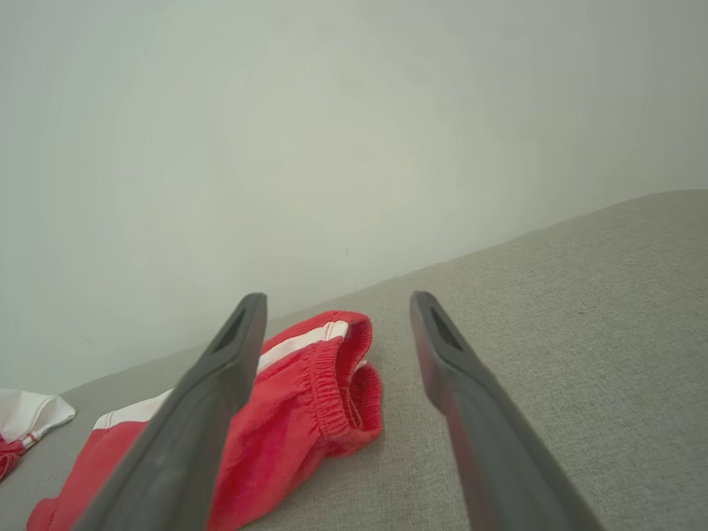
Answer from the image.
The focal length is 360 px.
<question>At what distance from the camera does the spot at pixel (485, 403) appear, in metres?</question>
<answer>about 0.074 m</answer>
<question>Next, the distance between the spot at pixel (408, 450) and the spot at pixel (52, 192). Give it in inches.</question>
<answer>about 27.5 in</answer>
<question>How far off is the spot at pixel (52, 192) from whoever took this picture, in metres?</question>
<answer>about 0.594 m</answer>
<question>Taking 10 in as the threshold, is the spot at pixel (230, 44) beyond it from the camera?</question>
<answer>yes</answer>
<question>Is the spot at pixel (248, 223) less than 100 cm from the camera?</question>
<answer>yes</answer>
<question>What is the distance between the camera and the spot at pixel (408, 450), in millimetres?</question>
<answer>about 227 mm</answer>
